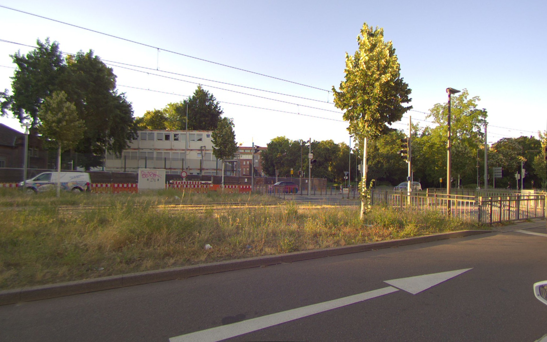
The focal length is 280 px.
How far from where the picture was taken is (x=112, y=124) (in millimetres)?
35710

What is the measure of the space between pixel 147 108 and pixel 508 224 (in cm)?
6929

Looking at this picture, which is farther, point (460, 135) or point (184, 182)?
point (460, 135)

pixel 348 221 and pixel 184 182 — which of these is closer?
pixel 348 221

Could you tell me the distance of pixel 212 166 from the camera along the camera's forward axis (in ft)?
141

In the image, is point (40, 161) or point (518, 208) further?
point (40, 161)

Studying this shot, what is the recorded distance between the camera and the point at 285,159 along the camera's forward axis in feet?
241

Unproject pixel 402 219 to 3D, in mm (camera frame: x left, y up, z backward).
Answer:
(-3788, -1329, -8346)

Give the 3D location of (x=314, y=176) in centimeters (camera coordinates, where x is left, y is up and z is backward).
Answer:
(-690, -62, -4949)

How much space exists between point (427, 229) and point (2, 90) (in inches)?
1809

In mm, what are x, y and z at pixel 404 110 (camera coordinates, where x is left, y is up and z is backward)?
(-3976, 1867, -8686)

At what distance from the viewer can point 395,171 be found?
64313 millimetres

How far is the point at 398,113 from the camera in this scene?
8.52 meters

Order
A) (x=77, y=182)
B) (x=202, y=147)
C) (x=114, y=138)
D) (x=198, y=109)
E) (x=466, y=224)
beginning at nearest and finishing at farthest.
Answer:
(x=466, y=224)
(x=77, y=182)
(x=114, y=138)
(x=202, y=147)
(x=198, y=109)

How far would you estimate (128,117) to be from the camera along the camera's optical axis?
34.1 m

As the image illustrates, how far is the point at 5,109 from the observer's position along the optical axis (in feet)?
112

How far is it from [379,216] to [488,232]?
2.81 m

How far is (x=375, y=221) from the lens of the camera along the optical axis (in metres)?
8.05

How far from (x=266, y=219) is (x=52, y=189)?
1456 cm

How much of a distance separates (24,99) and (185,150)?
18689 mm

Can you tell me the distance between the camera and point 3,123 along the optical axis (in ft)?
169

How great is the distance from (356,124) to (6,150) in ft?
199

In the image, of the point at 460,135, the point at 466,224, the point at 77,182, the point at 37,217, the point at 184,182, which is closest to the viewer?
the point at 37,217
